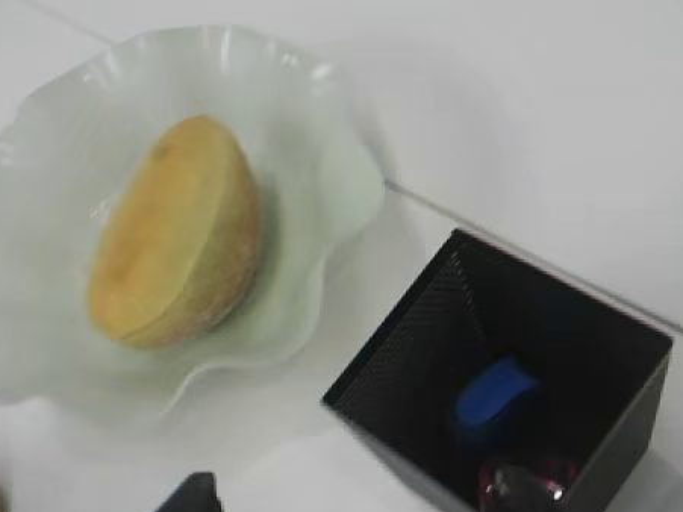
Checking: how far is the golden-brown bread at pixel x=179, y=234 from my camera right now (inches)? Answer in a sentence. The image puts the golden-brown bread at pixel x=179, y=234 at a depth of 12.8 inches.
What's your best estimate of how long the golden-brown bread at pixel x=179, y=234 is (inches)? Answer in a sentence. The overall length of the golden-brown bread at pixel x=179, y=234 works out to 4.3 inches.
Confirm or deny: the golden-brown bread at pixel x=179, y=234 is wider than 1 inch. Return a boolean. True
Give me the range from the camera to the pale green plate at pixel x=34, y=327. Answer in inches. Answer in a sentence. Looking through the camera, the pale green plate at pixel x=34, y=327 is about 14.5 inches away.
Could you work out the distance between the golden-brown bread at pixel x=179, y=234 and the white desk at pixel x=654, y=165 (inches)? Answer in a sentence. The distance separating the golden-brown bread at pixel x=179, y=234 and the white desk at pixel x=654, y=165 is roughly 8.6 inches.
